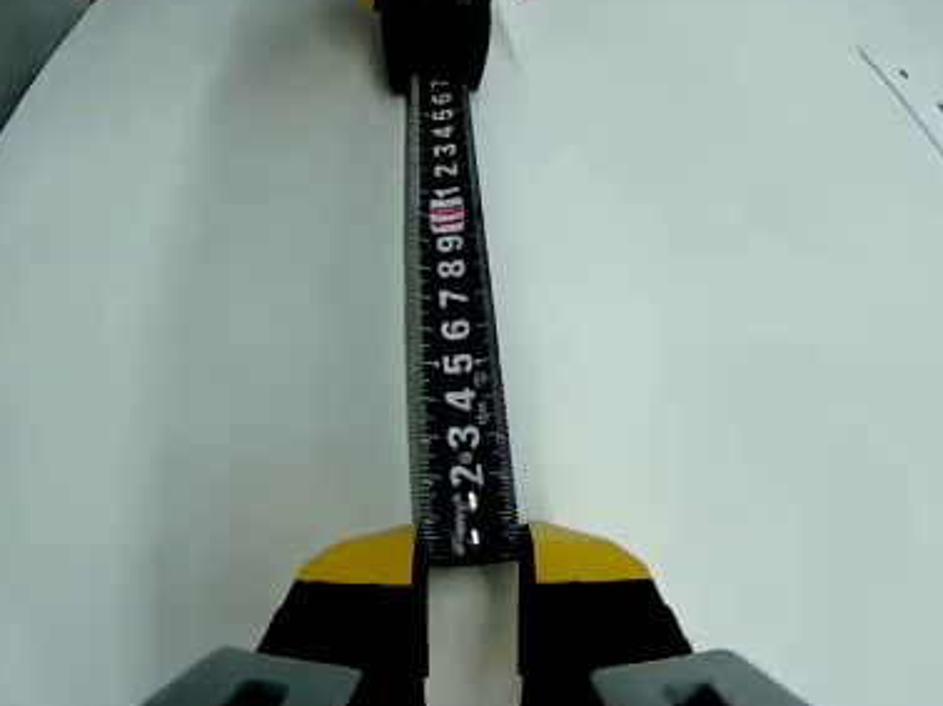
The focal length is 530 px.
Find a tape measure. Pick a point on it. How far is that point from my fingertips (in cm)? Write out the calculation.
Where the fingertips would meet: pixel (494, 523), depth ≈ 12.5 cm
Tape measure: pixel (465, 515), depth ≈ 11.5 cm
Forward = object depth - fingertip depth = 11.5 - 12.5 = -1.0 cm
Right of the fingertips ≈ -0.7 cm
Down from the fingertips ≈ -0.7 cm
Straight-line distance = sqrt(forward^2 + right^2 + down^2) = sqrt((-1.0)^2 + (-0.7)^2 + (-0.7)^2) = 1.4 cm
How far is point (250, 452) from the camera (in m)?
0.137
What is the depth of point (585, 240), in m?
0.173
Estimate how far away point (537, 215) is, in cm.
17.9
